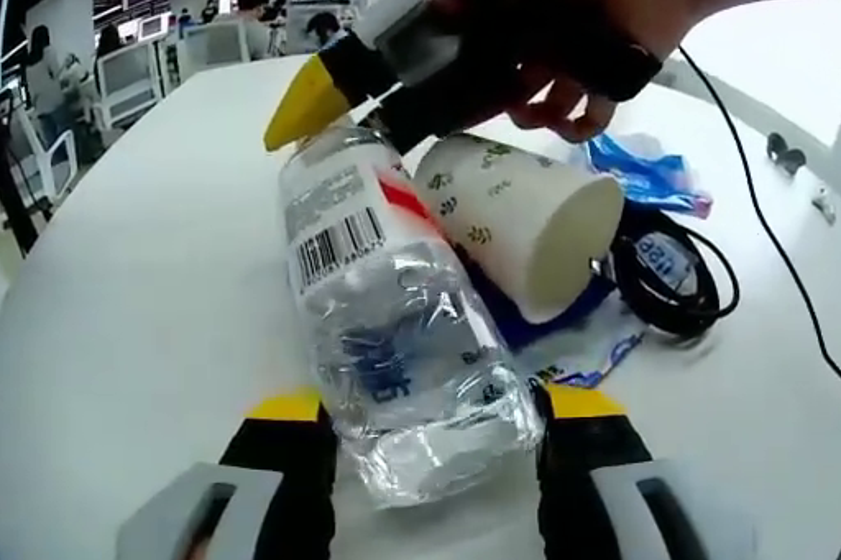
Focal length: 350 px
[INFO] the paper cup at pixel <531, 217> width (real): 5.1 cm
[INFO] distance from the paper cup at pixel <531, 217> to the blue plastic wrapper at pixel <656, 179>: 19.3 cm
